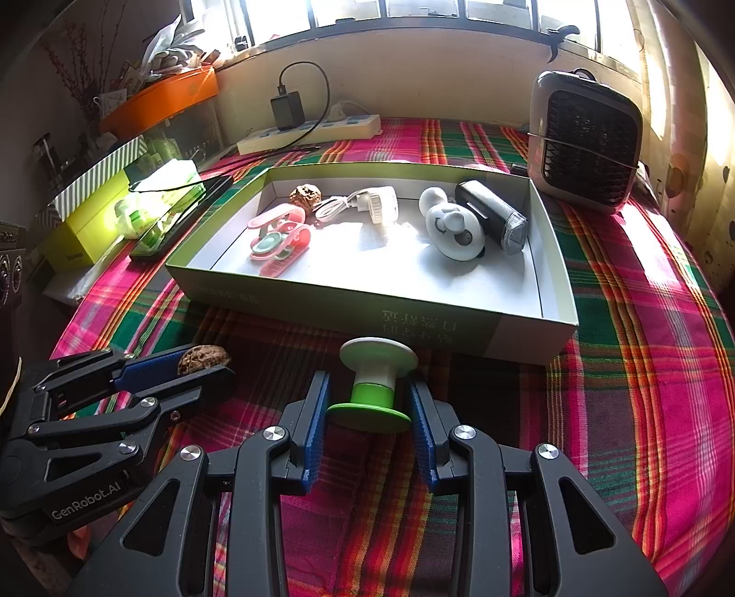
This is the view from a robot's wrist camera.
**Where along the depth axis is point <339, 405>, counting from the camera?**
About 0.096 m.

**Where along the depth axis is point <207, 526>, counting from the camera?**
About 0.050 m.

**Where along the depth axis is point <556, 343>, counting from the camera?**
About 0.106 m.

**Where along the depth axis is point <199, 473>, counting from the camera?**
About 0.057 m.

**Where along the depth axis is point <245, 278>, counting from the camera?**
About 0.136 m.

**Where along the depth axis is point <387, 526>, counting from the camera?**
About 0.088 m.

